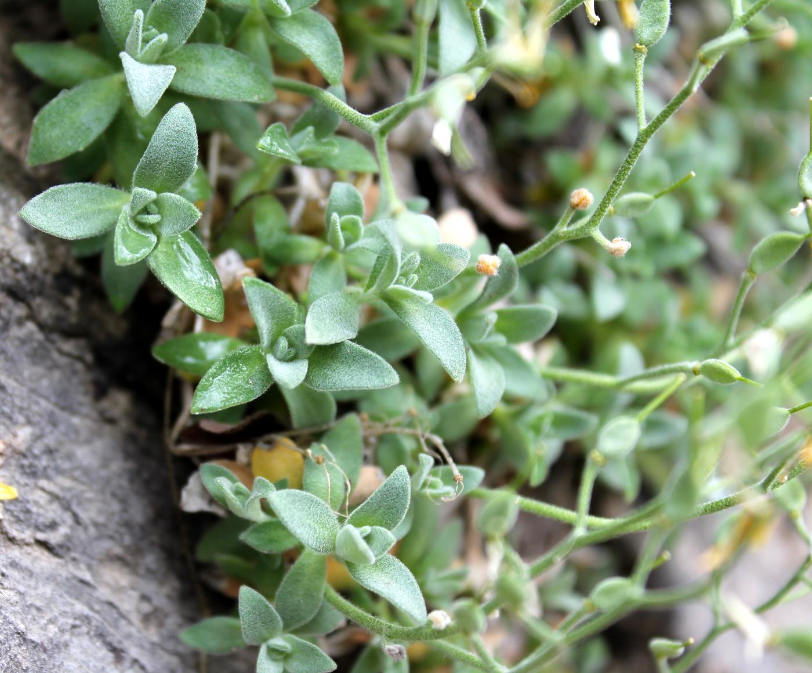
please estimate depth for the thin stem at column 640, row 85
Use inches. approximately 5 in
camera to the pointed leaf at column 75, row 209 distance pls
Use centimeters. approximately 11 cm
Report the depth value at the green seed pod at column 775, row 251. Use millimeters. approximately 120 mm
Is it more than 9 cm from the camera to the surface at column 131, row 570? yes
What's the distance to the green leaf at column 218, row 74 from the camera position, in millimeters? approximately 120 mm
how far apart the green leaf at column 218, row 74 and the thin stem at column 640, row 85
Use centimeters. approximately 4 cm
